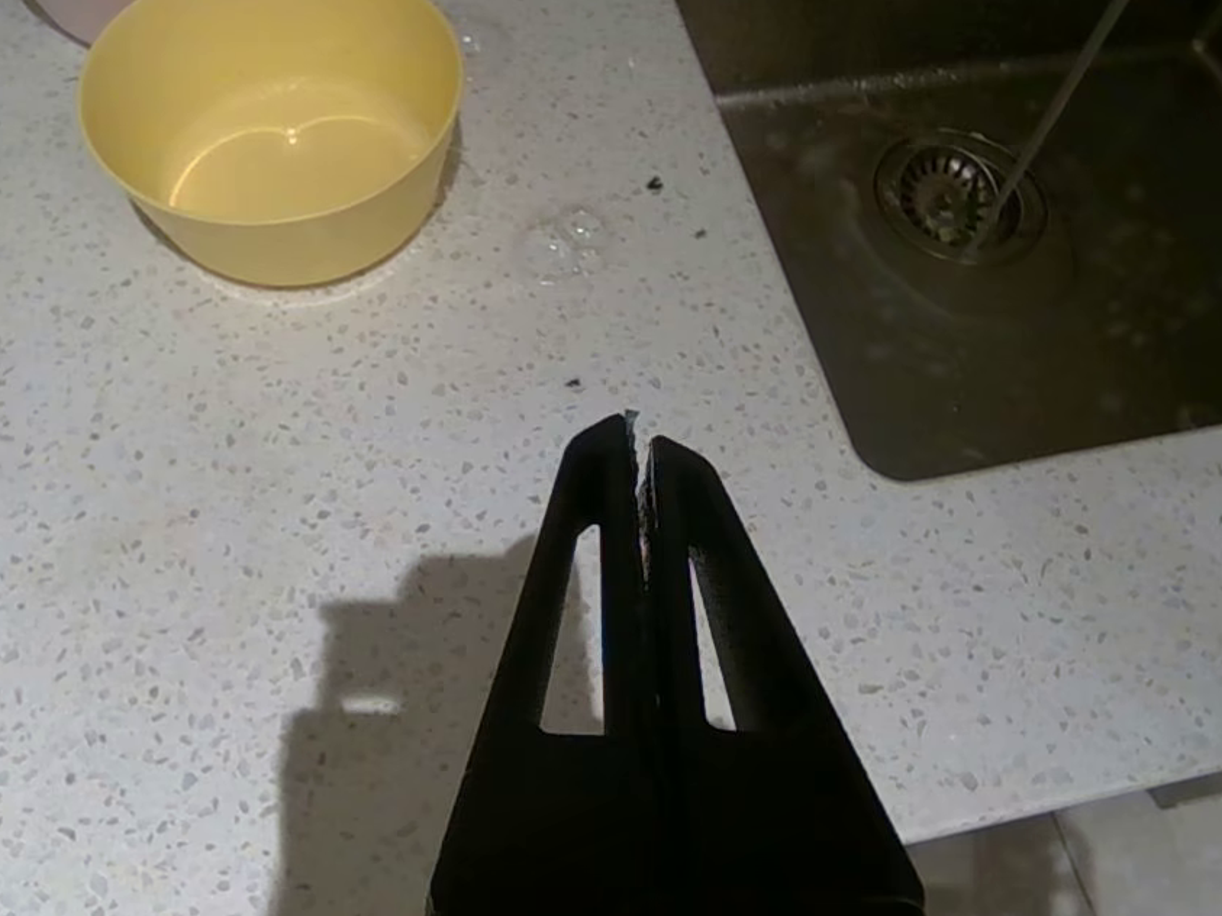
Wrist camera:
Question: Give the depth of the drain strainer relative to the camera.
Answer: Approximately 65.8 centimeters

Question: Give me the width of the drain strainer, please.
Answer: Approximately 11.5 centimeters

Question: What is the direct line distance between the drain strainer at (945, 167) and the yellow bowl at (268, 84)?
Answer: Approximately 49.0 centimeters

